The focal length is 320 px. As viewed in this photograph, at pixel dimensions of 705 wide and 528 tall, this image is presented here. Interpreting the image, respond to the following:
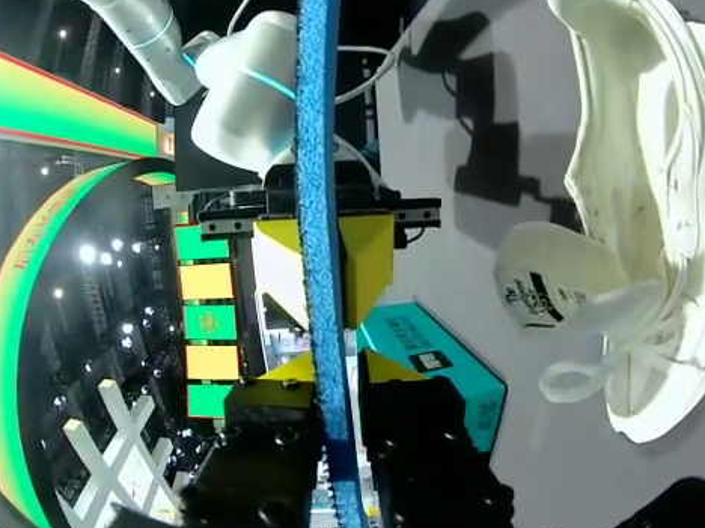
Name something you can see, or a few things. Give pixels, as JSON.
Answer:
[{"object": "insole", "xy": [324, 175]}, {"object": "shoe", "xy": [657, 221]}]

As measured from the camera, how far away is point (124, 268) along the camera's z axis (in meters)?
5.235

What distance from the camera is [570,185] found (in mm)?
127

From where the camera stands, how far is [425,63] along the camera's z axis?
1.633 ft

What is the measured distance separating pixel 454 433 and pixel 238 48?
36.6 centimetres

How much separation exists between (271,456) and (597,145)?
20.3cm

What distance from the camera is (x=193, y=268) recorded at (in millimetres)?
6500

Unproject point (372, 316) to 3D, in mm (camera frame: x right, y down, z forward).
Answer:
(40, 107, 639)

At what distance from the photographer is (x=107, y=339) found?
15.045 feet

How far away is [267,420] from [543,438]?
1.179 ft

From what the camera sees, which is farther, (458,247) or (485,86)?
(458,247)

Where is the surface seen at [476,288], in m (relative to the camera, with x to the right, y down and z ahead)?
(0.181, 0.038, 0.442)

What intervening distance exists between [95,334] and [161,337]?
217.7 centimetres

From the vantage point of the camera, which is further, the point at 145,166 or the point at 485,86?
the point at 145,166

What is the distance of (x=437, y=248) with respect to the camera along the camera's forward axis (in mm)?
570

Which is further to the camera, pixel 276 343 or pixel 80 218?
pixel 276 343

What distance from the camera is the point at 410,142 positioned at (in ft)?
2.101

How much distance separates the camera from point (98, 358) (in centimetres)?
423.3
